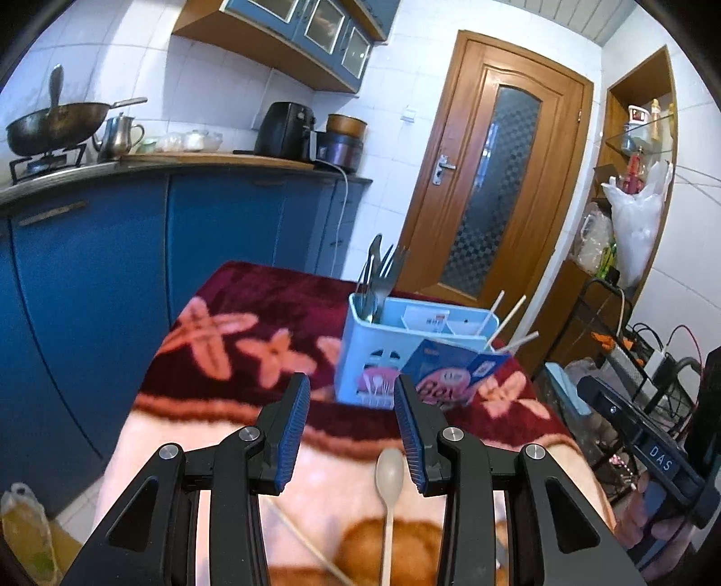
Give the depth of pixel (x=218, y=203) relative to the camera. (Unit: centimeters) 63.3 cm.
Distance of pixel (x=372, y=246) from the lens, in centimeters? 28.0 cm.
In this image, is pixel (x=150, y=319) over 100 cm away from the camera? No.
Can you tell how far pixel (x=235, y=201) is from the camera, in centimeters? 68.9 cm.
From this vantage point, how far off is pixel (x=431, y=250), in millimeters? 1531 mm.
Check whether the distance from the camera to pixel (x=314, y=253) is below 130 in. Yes.
